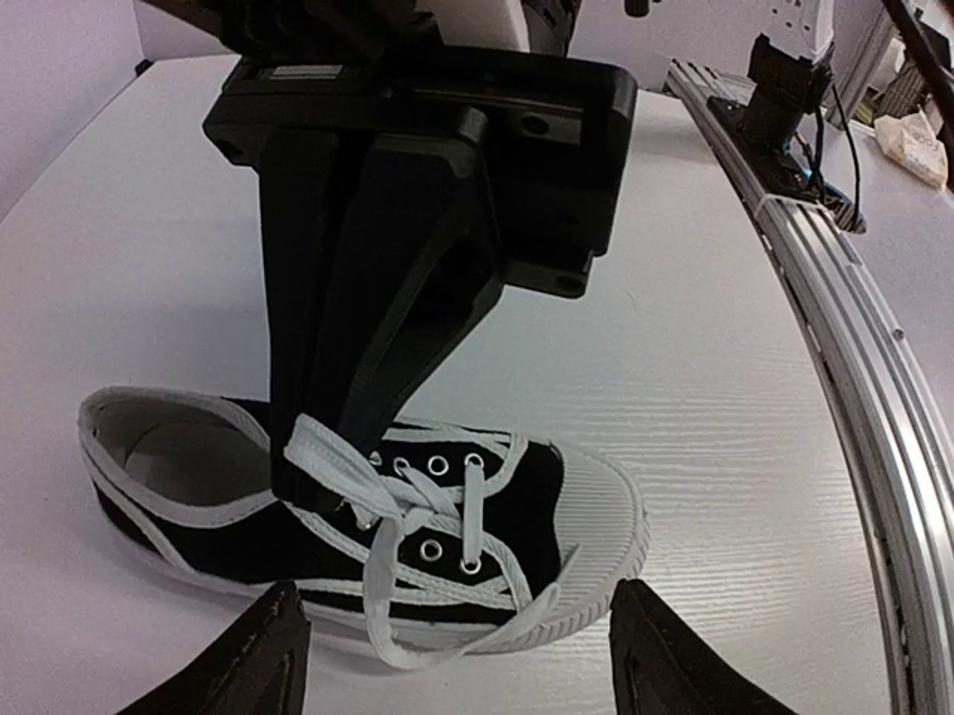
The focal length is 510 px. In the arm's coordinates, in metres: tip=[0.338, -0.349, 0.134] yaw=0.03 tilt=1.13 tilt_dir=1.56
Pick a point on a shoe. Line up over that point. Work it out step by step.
Shoe: at (471, 539)
Spot straight below the gripper: (439, 657)
Error right in the picture: about 0.010 m
Error up in the picture: about 0.043 m
Picture right, in the arm's axes = (cos(yaw), sin(yaw)) = (cos(0.03), sin(0.03)) = (1.000, 0.030)
Picture up, in the arm's axes = (-sin(yaw), cos(yaw)) = (-0.030, 1.000)
Move = error right * picture right + error up * picture up = 0.010 * (1.000, 0.030) + 0.043 * (-0.030, 1.000) = (0.009, 0.043) m
Target = tip + move = (0.338, -0.349) + (0.009, 0.043) = (0.347, -0.306) m
Distance to move = sqrt(0.009^2 + 0.043^2) = 0.044 m
Lined up to begin with (within 0.02 m)? 0.044 >= 0.02, so no
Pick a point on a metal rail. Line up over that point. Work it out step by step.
Metal rail: at (889, 423)
Spot straight below the gripper: (439, 657)
Error right in the picture: about 0.320 m
Error up in the picture: about 0.115 m
Picture right, in the arm's axes = (cos(yaw), sin(yaw)) = (cos(0.03), sin(0.03)) = (1.000, 0.030)
Picture up, in the arm's axes = (-sin(yaw), cos(yaw)) = (-0.030, 1.000)
Move = error right * picture right + error up * picture up = 0.320 * (1.000, 0.030) + 0.115 * (-0.030, 1.000) = (0.317, 0.125) m
Target = tip + move = (0.338, -0.349) + (0.317, 0.125) = (0.655, -0.224) m
Distance to move = sqrt(0.317^2 + 0.125^2) = 0.341 m
Lined up to begin with (within 0.02 m)? 0.341 >= 0.02, so no
